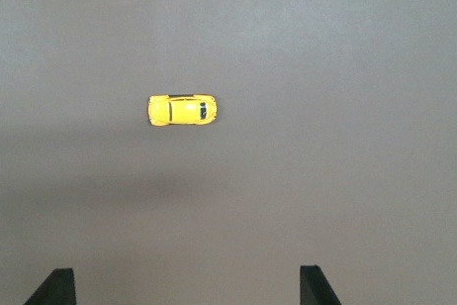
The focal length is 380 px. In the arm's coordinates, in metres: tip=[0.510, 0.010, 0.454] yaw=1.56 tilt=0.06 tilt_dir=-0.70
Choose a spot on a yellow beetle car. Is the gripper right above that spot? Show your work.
Yellow beetle car: pixel (195, 109)
Going straight down, the gripper lands at: (216, 123)
Error right in the picture: about -0.031 m
Error up in the picture: about 0.026 m
Picture right, in the arm's axes = (cos(yaw), sin(yaw)) = (cos(1.56), sin(1.56)) = (0.011, 1.000)
Picture up, in the arm's axes = (-sin(yaw), cos(yaw)) = (-1.000, 0.011)
Move = error right * picture right + error up * picture up = -0.031 * (0.011, 1.000) + 0.026 * (-1.000, 0.011) = (-0.026, -0.031) m
Goal = tip + move = (0.510, 0.010) + (-0.026, -0.031) = (0.484, -0.021) m
Length of the move = sqrt((-0.026)^2 + (-0.031)^2) = 0.040 m
Lined up (within 0.02 m)? 0.040 >= 0.02, so no
